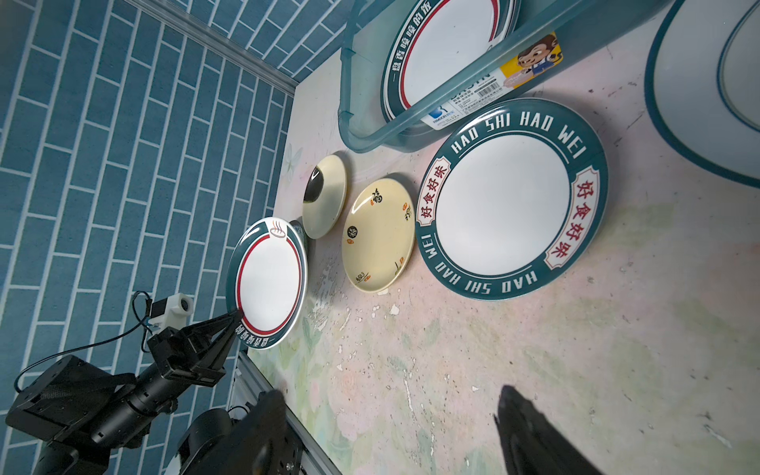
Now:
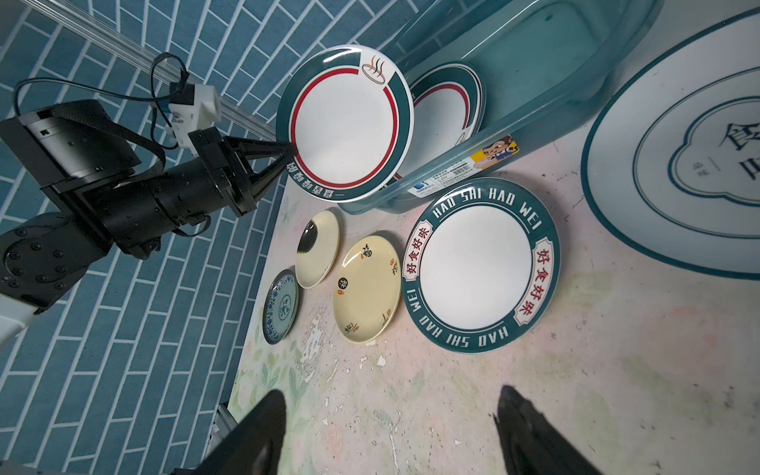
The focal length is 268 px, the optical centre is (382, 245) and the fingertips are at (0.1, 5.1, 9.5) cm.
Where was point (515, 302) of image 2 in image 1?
[547, 243]
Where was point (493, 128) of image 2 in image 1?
[530, 26]
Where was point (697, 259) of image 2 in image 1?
out of view
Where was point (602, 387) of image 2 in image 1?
[646, 335]
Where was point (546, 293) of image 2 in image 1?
[586, 232]
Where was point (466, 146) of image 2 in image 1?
[494, 55]
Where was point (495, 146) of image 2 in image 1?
[534, 53]
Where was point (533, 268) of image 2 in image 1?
[572, 204]
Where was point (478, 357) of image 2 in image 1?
[500, 304]
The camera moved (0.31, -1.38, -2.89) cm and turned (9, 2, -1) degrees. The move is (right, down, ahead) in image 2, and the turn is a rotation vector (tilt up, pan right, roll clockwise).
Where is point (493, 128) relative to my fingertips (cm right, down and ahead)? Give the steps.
Match in image 1: (530, 26)
Lens distortion: small
Corrected for the turn = (530, 26) rotated by (-9, -2, 1) degrees = (507, 94)
Parallax in y = 94 − 128 = -34 px
Pixels from centre = 94 − 245 = -151 px
Depth = (focal length × move down − pixels from centre × move ahead) ÷ parallax = (268 × (-1.38) − (-151) × (-2.89)) ÷ (-34) = (-369.84 − 436.39) ÷ (-34) = -806.23 ÷ (-34) = 23.7 cm
Right of the camera ≈ 9.8 cm
Down from the camera ≈ -9.7 cm
From the fingertips = (right, down, depth) − fingertips = (9.8, -9.7, 23.7) − (0.1, 5.1, 9.5) = (9.7, -14.8, 14.2) cm
Would closing now pinch that exact spot? no
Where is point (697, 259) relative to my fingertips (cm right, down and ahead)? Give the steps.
Match in image 1: out of view, so can't triangulate
Depth ≈ 18.7 cm
Right of the camera = (x − centre x) × depth ÷ focal length = (697 − 382) × 18.7 ÷ 268 = 22.0 cm
Down from the camera = (y − centre y) × depth ÷ focal length = (259 − 245) × 18.7 ÷ 268 = 1.0 cm
From the fingertips = (right, down, depth) − fingertips = (22.0, 1.0, 18.7) − (0.1, 5.1, 9.5) = (21.9, -4.1, 9.2) cm
Would closing now pinch that exact spot? no
